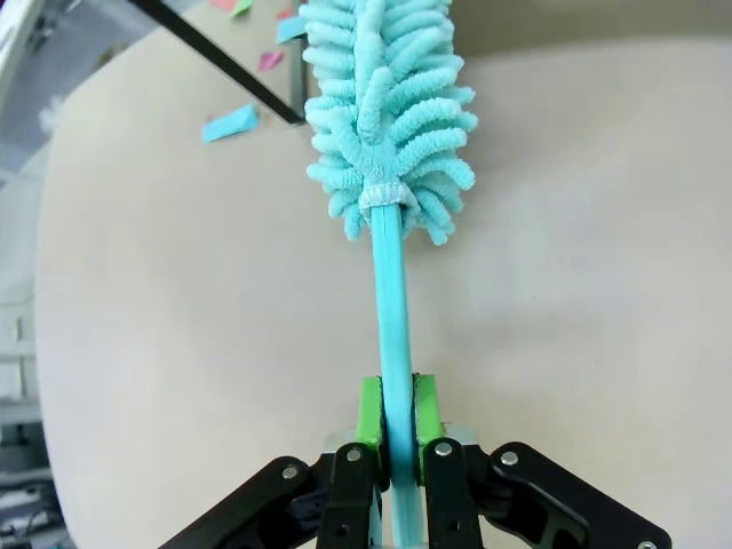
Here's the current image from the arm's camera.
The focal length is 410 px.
Question: How far does the camera sit from the spot at pixel (302,407)?
Answer: 25.4 cm.

Question: Depth of the spot at pixel (232,190) from the viewer?
Answer: 29.0 cm.

Question: In three-dimensional space, how far apart are the spot at pixel (685,138) and the spot at pixel (232,190)?
Answer: 30.9 cm.

Question: The spot at pixel (565,323) is how far from the camera?
Answer: 20.7 cm.

Question: Where along the depth axis is the spot at pixel (578,359), counting from the camera?
Answer: 20.2 cm.

Question: What's the distance from my viewpoint to the spot at pixel (68,273)?
Answer: 36.3 cm.

Question: I want to know how far the spot at pixel (685,138) is from the camera.
Answer: 18.7 cm.

Question: Depth of the spot at pixel (671,391) from the viewer?
Answer: 18.1 cm.

